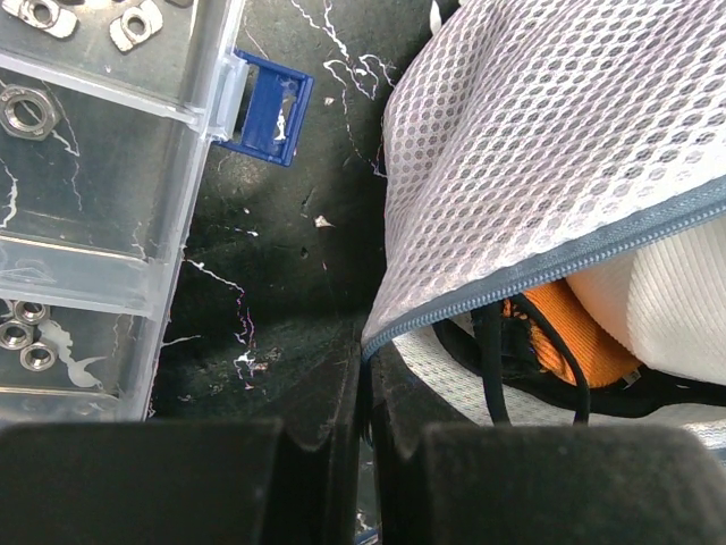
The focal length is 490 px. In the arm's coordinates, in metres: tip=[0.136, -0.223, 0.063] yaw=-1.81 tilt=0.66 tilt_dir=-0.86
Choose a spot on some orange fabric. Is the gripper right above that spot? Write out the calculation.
Orange fabric: pixel (592, 340)
Spot straight below the gripper: (314, 282)
Offset right in the image ≈ 0.080 m
Offset up in the image ≈ -0.010 m
Image right, in the arm's axes = (cos(yaw), sin(yaw)) = (cos(-1.81), sin(-1.81)) = (-0.237, -0.972)
Image up, in the arm's axes = (-sin(yaw), cos(yaw)) = (0.972, -0.237)
Move = offset right * image right + offset up * image up = 0.080 * (-0.237, -0.972) + (-0.010) * (0.972, -0.237) = (-0.029, -0.075) m
Target = tip + move = (0.136, -0.223) + (-0.029, -0.075) = (0.107, -0.298) m
Distance to move = sqrt((-0.029)^2 + (-0.075)^2) = 0.080 m
Lined up (within 0.02 m)? 0.080 >= 0.02, so no
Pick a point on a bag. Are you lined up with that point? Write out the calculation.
Bag: pixel (599, 122)
Spot straight below the gripper: (314, 282)
Offset right in the image ≈ 0.037 m
Offset up in the image ≈ 0.064 m
Image right, in the arm's axes = (cos(yaw), sin(yaw)) = (cos(-1.81), sin(-1.81)) = (-0.237, -0.972)
Image up, in the arm's axes = (-sin(yaw), cos(yaw)) = (0.972, -0.237)
Move = offset right * image right + offset up * image up = 0.037 * (-0.237, -0.972) + 0.064 * (0.972, -0.237) = (0.053, -0.051) m
Target = tip + move = (0.136, -0.223) + (0.053, -0.051) = (0.189, -0.274) m
Distance to move = sqrt(0.053^2 + (-0.051)^2) = 0.074 m
Lined up (within 0.02 m)? 0.074 >= 0.02, so no
